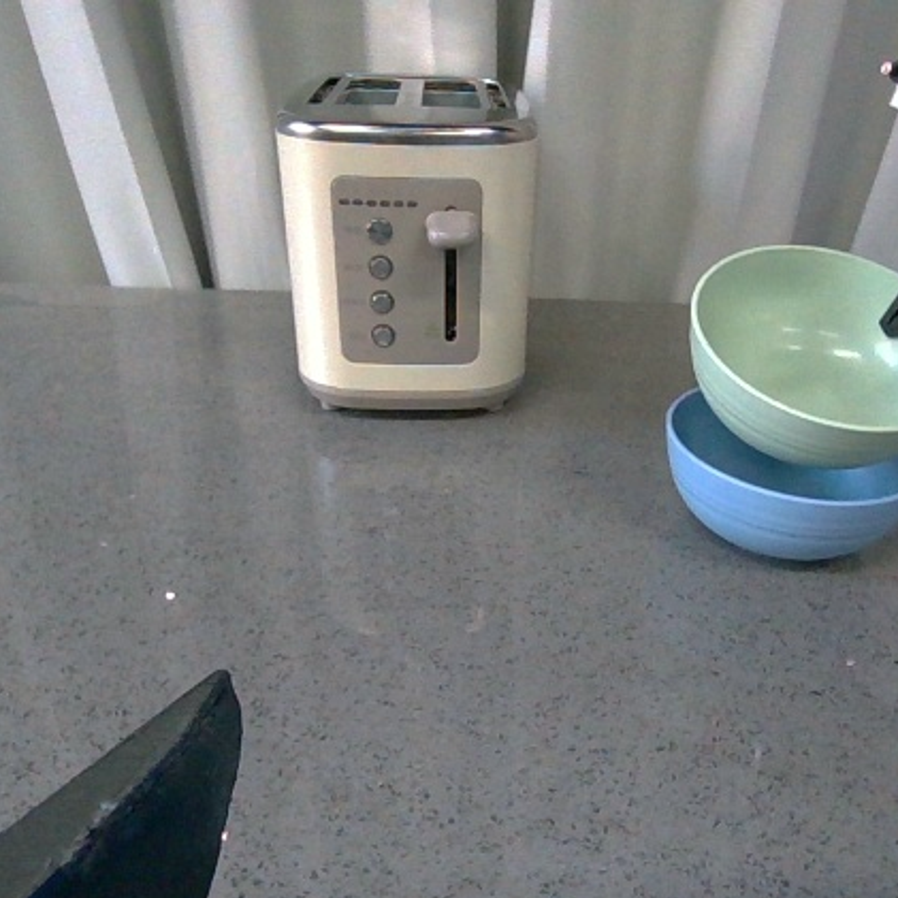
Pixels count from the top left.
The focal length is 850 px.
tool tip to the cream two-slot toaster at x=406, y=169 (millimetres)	426
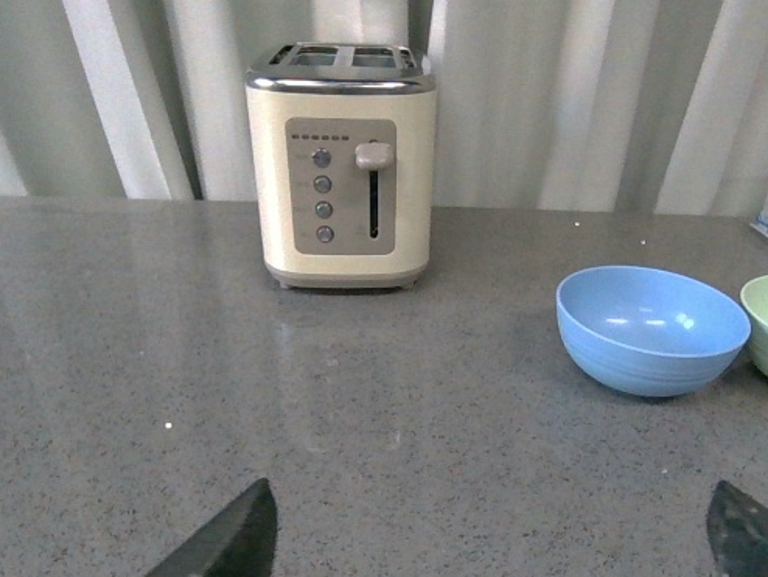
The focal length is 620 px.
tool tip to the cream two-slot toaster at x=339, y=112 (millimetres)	425
